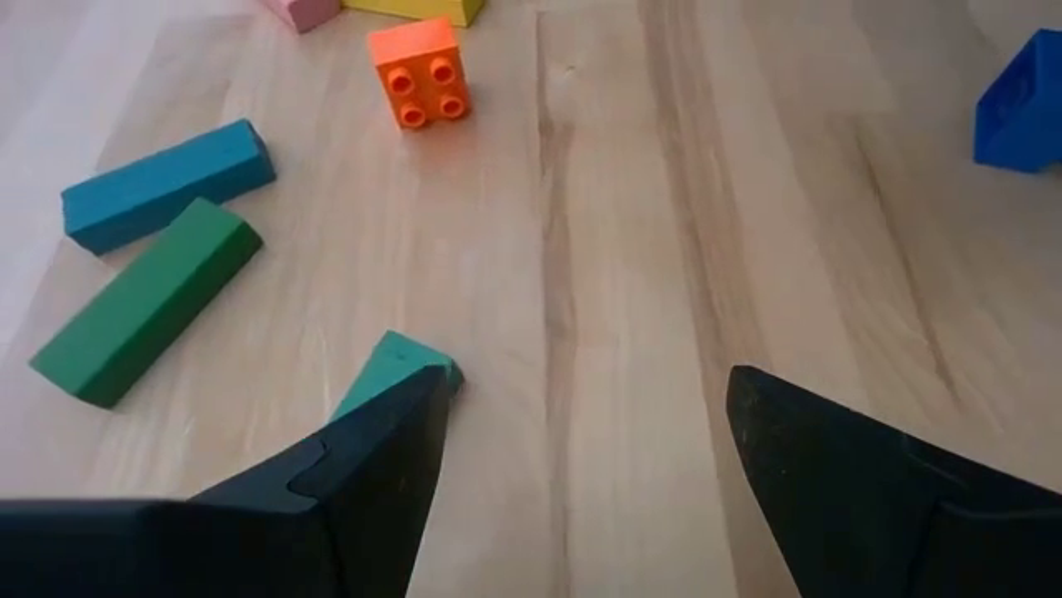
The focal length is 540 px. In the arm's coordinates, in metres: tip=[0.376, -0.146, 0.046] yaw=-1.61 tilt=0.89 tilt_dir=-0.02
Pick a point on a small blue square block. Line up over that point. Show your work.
Small blue square block: at (1019, 107)
Where the gripper would land: (576, 462)
Offset right in the picture ~ 0.149 m
Offset up in the picture ~ 0.106 m
Picture right, in the arm's axes = (cos(yaw), sin(yaw)) = (cos(-1.61), sin(-1.61)) = (-0.039, -0.999)
Picture up, in the arm's axes = (-sin(yaw), cos(yaw)) = (0.999, -0.039)
Move = offset right * picture right + offset up * picture up = 0.149 * (-0.039, -0.999) + 0.106 * (0.999, -0.039) = (0.100, -0.153) m
Goal = tip + move = (0.376, -0.146) + (0.100, -0.153) = (0.476, -0.299) m
Distance to move = sqrt(0.100**2 + (-0.153)**2) = 0.183 m
Lined up before the move (within 0.02 m)? 0.183 >= 0.02, so no
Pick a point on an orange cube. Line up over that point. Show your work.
Orange cube: at (415, 50)
Where the gripper would land: (576, 462)
Offset right in the picture ~ -0.055 m
Offset up in the picture ~ 0.140 m
Picture right, in the arm's axes = (cos(yaw), sin(yaw)) = (cos(-1.61), sin(-1.61)) = (-0.039, -0.999)
Picture up, in the arm's axes = (-sin(yaw), cos(yaw)) = (0.999, -0.039)
Move = offset right * picture right + offset up * picture up = -0.055 * (-0.039, -0.999) + 0.140 * (0.999, -0.039) = (0.142, 0.049) m
Goal = tip + move = (0.376, -0.146) + (0.142, 0.049) = (0.518, -0.097) m
Distance to move = sqrt(0.142**2 + 0.049**2) = 0.150 m
Lined up before the move (within 0.02 m)? 0.150 >= 0.02, so no
